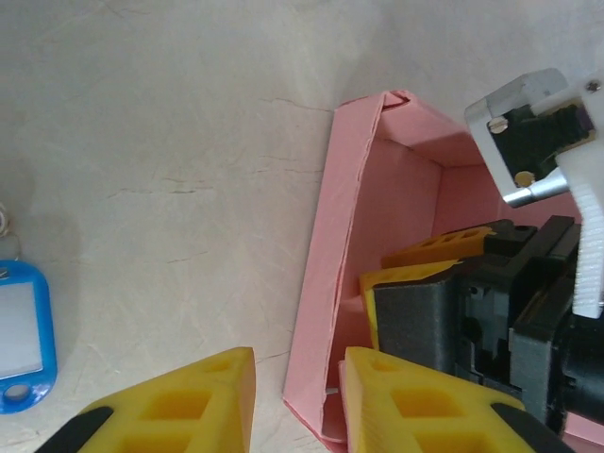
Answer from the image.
How much greater is the camera distance to pixel (243, 192) than to the blue key tag @ (19, 334) (inches)? 1.8 inches
What depth does the camera see pixel (373, 275) at (inches)? 7.4 inches
From this vantage point, how far off is pixel (295, 290) (inches)? 7.2 inches
Checking: how far is pixel (327, 31) from my camera right now (inches)? 7.3 inches
